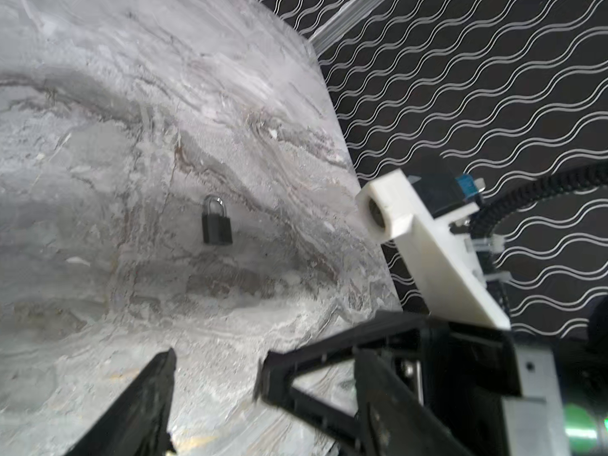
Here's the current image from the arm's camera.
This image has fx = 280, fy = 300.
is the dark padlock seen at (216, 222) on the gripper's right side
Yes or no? no
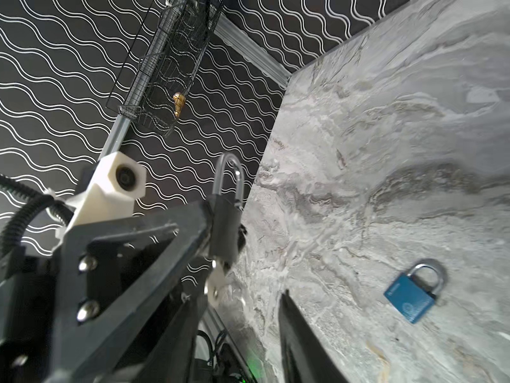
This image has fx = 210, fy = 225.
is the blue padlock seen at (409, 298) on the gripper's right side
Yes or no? yes
